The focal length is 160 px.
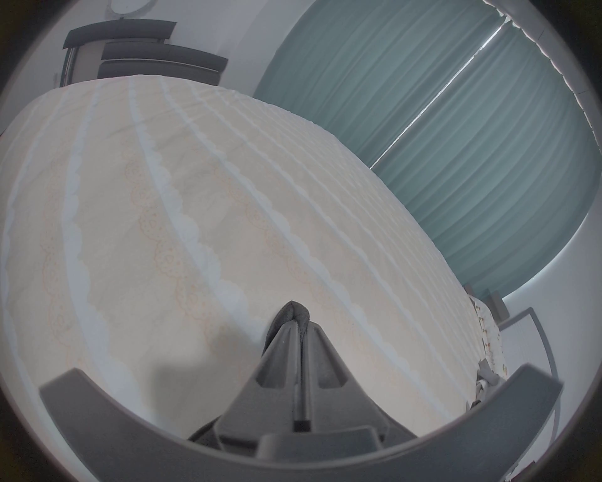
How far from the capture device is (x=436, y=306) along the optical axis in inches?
10.80

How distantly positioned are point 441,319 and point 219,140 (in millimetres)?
509

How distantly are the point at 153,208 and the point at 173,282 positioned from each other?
0.057 m

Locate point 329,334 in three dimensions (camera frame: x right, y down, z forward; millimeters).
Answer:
(22, 69, 110)

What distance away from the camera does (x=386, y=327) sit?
0.147 meters

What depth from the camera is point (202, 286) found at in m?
0.084

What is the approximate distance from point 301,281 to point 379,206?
1.304 feet

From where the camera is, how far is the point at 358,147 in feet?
3.919

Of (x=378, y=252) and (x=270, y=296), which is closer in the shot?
(x=270, y=296)

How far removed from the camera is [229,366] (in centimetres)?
6.7

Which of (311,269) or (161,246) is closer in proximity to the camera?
(161,246)

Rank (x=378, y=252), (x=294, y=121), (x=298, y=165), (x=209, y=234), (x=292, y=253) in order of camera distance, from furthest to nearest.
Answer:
(x=294, y=121) → (x=298, y=165) → (x=378, y=252) → (x=292, y=253) → (x=209, y=234)

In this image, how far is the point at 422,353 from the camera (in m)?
0.156

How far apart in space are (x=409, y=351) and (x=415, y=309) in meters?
0.084

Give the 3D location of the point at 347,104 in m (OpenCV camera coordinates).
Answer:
(0.398, -1.141, 1.095)

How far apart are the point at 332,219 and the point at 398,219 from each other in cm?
40.9

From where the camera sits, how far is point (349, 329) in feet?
0.399

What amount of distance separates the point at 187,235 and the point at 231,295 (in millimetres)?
49

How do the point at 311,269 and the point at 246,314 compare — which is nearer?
the point at 246,314

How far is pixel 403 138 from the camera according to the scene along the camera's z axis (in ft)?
3.199

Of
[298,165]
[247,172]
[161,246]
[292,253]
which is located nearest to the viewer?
[161,246]

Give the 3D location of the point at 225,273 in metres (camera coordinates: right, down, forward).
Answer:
(-0.047, 0.020, 0.096)

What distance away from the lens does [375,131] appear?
3.513 ft
